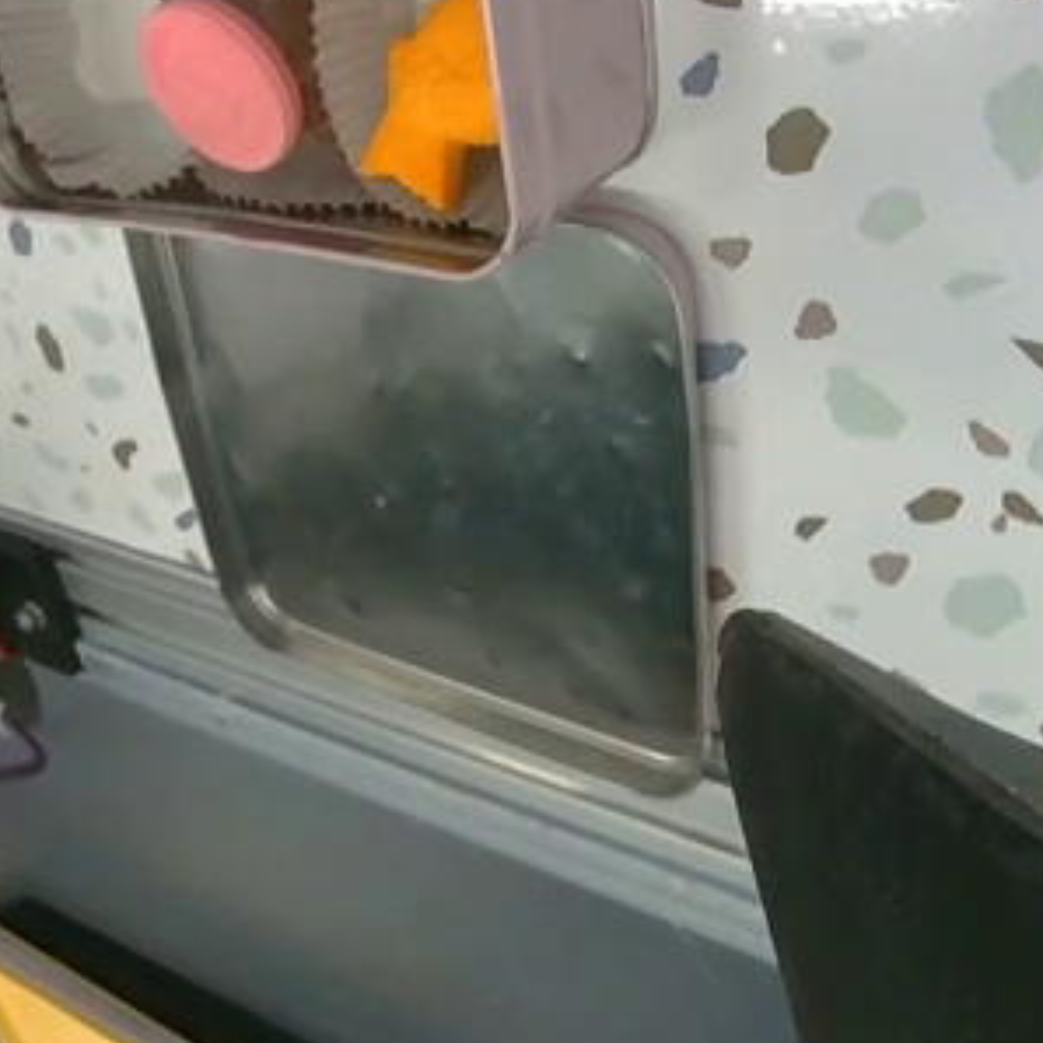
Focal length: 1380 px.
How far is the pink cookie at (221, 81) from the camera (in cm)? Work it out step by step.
Physical size ≈ 4.3 cm
Opposite edges: (168, 1), (275, 161)
Size in the image = √((275 − 168)² + (161 − 1)²) = 192 px
Depth = focal length × physical size / size in the image = 1380 × 4.3 / 192 = 30.9 cm
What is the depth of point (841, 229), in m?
0.29
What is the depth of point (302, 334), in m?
0.41
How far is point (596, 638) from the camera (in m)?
0.40
